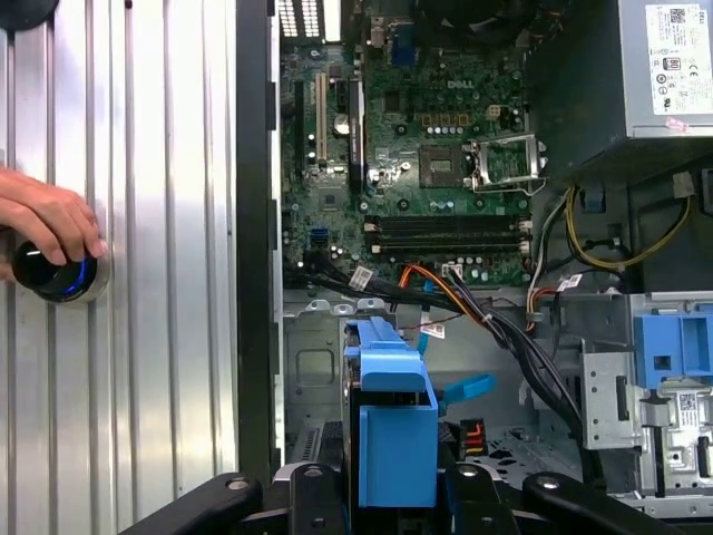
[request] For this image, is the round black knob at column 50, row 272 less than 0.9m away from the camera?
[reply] Yes
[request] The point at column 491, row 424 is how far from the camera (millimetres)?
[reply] 438
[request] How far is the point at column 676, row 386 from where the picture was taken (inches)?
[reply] 11
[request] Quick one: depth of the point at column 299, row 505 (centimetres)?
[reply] 10
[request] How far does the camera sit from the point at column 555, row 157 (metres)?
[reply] 0.39
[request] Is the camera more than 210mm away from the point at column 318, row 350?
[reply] Yes
